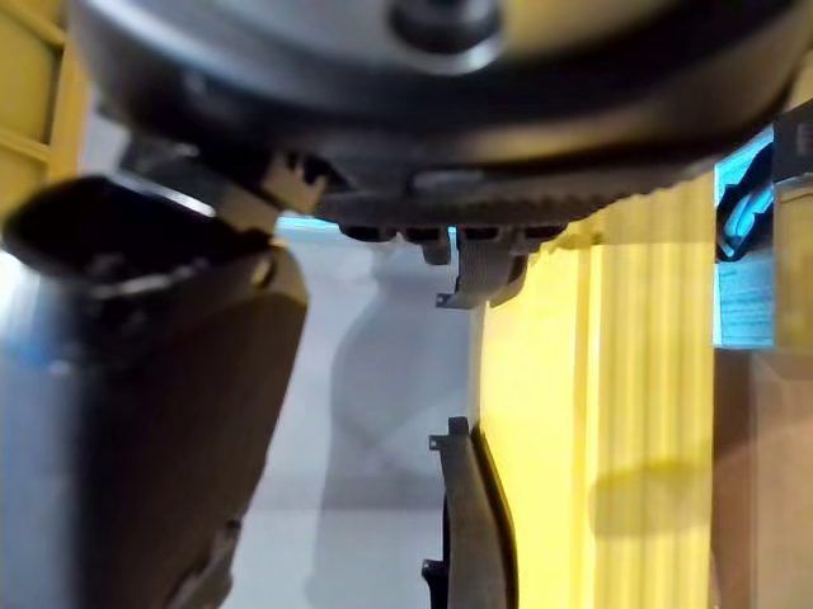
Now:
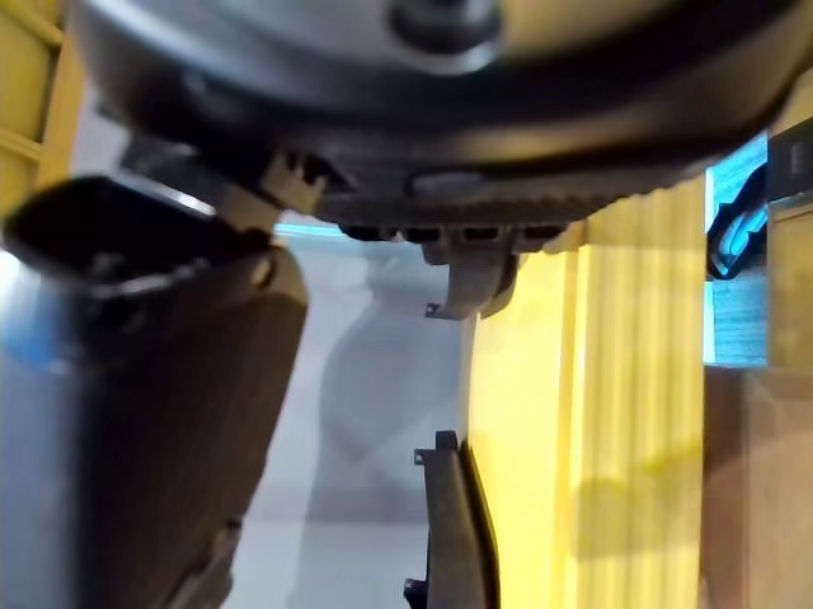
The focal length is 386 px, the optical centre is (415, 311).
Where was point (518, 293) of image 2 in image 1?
[529, 282]
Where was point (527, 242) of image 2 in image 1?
on the gripper
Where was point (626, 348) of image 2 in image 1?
[640, 338]
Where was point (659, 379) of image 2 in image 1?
[672, 368]
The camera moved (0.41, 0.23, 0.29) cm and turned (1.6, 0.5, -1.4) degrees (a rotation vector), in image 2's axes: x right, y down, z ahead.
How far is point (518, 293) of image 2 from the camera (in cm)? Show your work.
In image 1: (529, 282)
Lens distortion: small
With the camera's turn undone = (529, 282) rotated by (-1.6, -0.5, 1.4) degrees = (526, 296)
Parallax in x = 526 − 518 = 8 px, too small to triangulate
Depth ≈ 19.6 cm
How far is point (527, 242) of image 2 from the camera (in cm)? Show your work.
In image 1: it moves with the camera, so can't triangulate
Depth ≈ 8.9 cm
